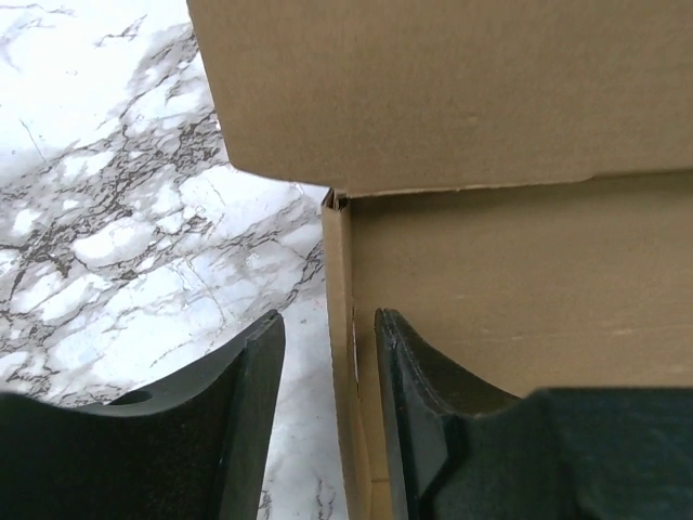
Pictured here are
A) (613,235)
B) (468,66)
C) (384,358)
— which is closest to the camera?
(468,66)

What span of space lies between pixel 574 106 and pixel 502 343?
114 millimetres

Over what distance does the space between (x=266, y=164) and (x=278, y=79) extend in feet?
0.065

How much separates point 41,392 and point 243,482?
0.520ft

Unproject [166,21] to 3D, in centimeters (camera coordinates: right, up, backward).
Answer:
(-10.9, 14.5, -24.9)

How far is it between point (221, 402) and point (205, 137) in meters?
0.187

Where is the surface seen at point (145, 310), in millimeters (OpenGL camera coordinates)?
(-99, -22, -205)

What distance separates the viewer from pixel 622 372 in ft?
0.635

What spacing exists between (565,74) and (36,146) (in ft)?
0.837

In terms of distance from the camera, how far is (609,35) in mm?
92

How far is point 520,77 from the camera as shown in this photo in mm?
96

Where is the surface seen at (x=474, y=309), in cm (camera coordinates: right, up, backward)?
(5.2, -1.8, -17.9)

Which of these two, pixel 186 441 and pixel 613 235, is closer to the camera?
pixel 186 441

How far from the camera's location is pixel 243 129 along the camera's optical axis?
10.0cm

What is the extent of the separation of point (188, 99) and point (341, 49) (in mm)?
175

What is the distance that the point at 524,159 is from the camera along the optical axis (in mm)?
106

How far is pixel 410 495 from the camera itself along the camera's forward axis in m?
0.077

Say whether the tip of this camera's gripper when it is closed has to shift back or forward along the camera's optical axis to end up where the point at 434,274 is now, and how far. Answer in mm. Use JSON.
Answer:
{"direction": "forward", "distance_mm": 26}

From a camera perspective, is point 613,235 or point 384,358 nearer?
point 384,358

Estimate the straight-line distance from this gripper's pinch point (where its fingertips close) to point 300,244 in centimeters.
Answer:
7.4

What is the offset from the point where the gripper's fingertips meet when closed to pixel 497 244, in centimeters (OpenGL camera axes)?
(6.7, 2.7, -2.3)

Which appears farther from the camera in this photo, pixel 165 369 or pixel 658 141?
pixel 165 369

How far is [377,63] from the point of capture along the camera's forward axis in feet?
0.306

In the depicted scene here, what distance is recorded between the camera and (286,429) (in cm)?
19.2

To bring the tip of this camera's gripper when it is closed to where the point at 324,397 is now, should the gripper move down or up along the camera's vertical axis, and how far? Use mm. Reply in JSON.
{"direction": "down", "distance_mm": 42}

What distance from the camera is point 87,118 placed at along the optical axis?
0.231 m

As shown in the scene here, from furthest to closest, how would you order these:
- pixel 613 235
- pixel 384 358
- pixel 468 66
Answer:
pixel 613 235 > pixel 384 358 > pixel 468 66
